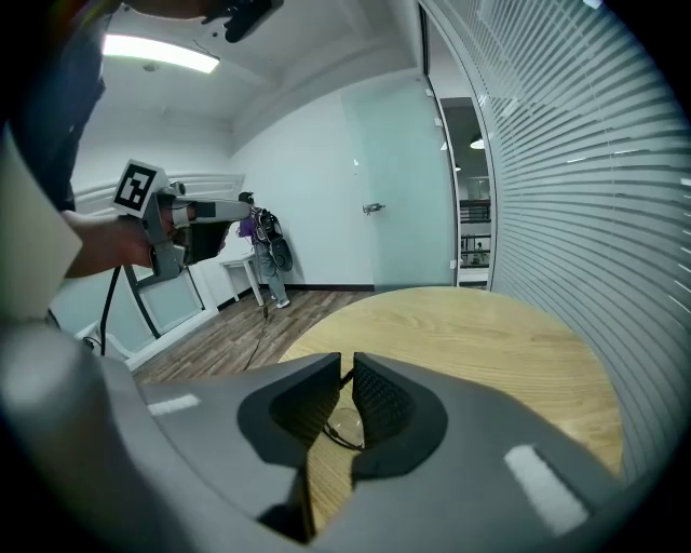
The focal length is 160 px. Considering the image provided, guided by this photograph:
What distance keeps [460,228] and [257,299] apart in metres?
2.67

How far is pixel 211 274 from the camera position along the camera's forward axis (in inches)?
85.06

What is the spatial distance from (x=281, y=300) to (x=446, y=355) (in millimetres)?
2094

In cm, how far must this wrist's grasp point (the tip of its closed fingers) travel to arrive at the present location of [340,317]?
30.1

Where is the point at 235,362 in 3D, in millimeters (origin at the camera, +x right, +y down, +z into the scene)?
(-1017, 790, 1205)

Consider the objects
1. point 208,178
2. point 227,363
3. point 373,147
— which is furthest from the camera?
point 208,178

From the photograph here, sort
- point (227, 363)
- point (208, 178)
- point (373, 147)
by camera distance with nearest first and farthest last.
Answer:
point (227, 363), point (373, 147), point (208, 178)

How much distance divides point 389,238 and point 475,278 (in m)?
1.08

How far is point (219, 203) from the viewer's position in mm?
180

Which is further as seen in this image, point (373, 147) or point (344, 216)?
point (344, 216)

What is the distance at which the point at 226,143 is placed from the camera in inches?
77.85

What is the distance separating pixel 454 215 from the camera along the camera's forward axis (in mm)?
1316

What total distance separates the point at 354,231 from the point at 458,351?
5.496 ft

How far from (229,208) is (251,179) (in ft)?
8.86

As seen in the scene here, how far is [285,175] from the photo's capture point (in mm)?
1845

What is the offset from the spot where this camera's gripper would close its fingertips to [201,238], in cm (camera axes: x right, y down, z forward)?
(-21.2, -10.9, 8.6)

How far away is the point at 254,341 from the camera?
4.798 ft

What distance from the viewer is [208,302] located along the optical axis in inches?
83.67

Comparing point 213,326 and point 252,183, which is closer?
point 213,326

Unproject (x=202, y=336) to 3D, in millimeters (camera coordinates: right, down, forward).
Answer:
(-1907, 801, 1641)

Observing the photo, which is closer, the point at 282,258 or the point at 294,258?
the point at 282,258

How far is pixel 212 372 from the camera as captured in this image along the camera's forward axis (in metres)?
1.08

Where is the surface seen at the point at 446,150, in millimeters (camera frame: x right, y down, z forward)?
(872, -1107, 1108)

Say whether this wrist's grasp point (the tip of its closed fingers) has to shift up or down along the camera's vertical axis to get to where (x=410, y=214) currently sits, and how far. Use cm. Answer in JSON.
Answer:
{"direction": "up", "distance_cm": 64.3}

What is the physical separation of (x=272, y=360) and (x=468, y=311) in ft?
4.64

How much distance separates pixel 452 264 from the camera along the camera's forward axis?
4.868 ft

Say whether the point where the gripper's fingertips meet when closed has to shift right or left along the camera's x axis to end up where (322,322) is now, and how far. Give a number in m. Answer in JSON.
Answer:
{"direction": "left", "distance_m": 0.057}
